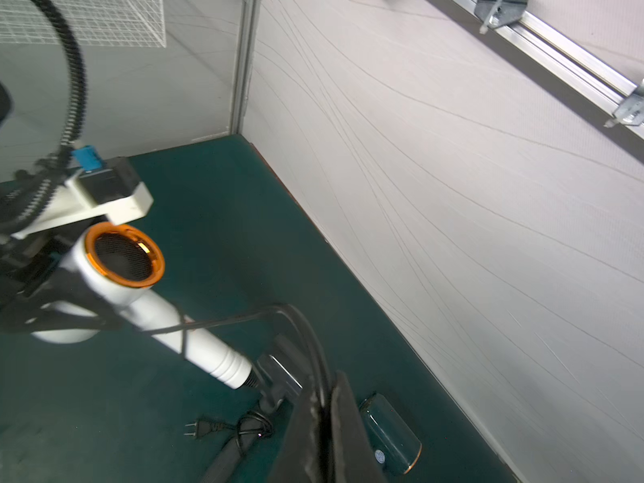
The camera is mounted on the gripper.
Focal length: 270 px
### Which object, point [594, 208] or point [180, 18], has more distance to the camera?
point [180, 18]

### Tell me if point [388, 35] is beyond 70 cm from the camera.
nope

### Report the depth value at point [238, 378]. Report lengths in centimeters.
35.2 cm

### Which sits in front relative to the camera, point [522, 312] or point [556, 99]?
point [556, 99]

